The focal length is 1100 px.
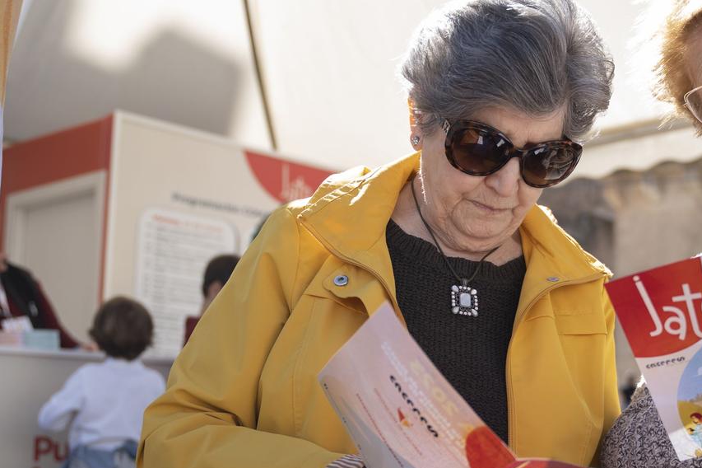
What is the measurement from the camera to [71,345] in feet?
20.8

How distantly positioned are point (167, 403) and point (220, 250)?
6097mm

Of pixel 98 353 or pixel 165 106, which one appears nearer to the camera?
pixel 98 353

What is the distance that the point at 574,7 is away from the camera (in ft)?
6.08

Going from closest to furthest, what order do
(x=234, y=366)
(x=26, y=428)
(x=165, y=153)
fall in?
(x=234, y=366), (x=26, y=428), (x=165, y=153)

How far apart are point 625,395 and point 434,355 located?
13.7m

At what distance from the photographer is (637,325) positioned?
4.35ft

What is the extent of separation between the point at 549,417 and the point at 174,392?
1.94 feet

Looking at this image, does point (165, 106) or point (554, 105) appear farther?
point (165, 106)

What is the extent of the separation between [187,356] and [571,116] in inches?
28.9

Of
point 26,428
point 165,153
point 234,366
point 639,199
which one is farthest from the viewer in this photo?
point 639,199

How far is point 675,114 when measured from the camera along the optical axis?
1.93 meters

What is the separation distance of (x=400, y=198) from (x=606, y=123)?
4484 millimetres

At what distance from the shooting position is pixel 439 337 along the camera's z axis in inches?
70.6

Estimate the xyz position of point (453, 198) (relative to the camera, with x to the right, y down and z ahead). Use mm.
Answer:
(169, -57, 1792)

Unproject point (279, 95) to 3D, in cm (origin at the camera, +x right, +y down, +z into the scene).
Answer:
(-48, -95, 776)

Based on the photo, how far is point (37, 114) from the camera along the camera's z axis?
800cm

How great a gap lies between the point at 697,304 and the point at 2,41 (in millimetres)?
1785

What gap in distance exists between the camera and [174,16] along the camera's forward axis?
730cm

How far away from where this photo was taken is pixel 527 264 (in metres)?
1.88

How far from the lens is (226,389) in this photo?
171 cm

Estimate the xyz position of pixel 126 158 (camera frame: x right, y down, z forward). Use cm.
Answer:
(-142, -48, 729)
